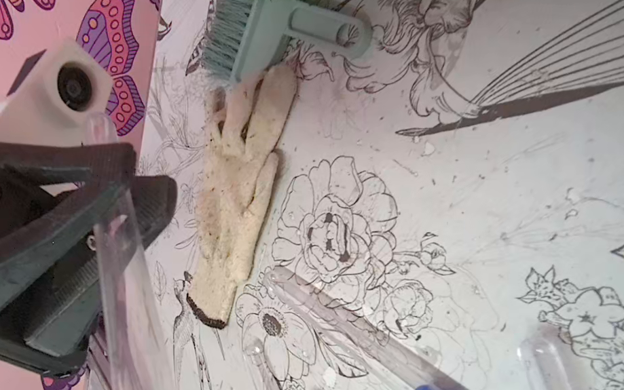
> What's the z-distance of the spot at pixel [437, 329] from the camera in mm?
About 263 mm.
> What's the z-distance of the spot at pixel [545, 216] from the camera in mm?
About 239 mm.
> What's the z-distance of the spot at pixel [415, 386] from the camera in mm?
About 261 mm.
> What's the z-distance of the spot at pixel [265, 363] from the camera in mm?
About 355 mm.
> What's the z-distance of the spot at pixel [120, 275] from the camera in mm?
About 115 mm.
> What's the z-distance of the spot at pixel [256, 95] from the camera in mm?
About 381 mm.
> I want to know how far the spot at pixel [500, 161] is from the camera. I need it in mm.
About 256 mm.
